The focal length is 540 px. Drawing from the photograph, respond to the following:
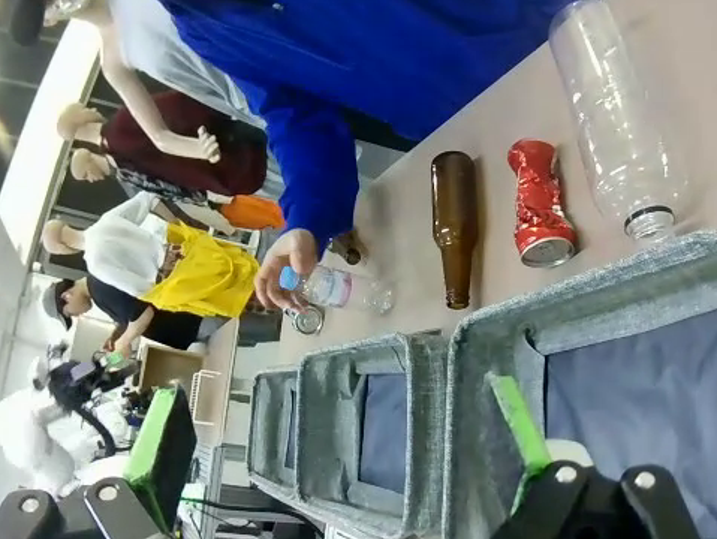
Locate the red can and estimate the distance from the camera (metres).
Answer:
(539,201), 0.507 metres

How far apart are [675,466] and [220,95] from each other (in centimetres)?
125.5

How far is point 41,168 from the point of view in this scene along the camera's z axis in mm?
4785

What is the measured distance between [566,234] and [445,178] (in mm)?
201

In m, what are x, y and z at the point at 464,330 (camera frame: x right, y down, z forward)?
(0.096, 0.055, 0.484)

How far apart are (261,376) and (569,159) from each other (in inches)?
30.15

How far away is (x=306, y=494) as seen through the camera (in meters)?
0.754

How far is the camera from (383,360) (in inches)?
29.21

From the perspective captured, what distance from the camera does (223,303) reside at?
2.568 m

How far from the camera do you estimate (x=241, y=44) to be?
2.311 feet

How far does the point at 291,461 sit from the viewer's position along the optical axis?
1.024 m

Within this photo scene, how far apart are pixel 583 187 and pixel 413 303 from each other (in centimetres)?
31.6

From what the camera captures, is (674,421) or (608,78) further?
(608,78)

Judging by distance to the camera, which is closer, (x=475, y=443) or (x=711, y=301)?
(x=711, y=301)

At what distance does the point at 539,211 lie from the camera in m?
0.502

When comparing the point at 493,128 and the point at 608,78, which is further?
the point at 493,128

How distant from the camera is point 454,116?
750 mm

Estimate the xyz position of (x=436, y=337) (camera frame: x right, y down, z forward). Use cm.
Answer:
(8.6, 7.5, 59.1)
